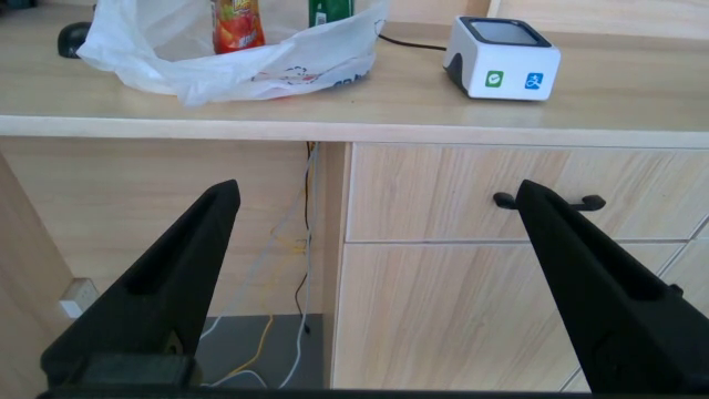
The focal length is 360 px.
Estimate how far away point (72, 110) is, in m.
0.33
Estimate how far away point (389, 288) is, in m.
0.50
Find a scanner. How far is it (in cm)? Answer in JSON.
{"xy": [501, 58], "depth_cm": 37.4}
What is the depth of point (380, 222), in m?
0.42
